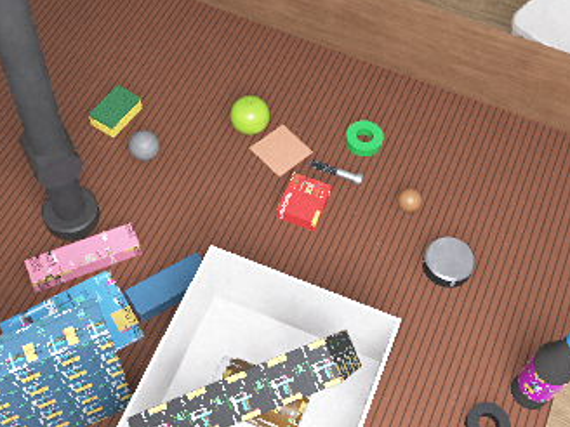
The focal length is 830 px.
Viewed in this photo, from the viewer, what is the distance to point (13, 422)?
3.668ft

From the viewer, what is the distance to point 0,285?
1373mm

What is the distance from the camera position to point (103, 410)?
1238 millimetres

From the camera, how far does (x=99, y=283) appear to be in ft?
4.503

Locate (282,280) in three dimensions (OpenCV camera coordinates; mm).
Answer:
(-5, 100, 1234)

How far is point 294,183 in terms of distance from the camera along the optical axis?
57.99 inches

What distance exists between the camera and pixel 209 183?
1.498m

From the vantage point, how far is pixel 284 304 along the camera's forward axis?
4.273 feet

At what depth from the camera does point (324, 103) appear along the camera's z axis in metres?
1.604

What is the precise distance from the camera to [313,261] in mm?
1429
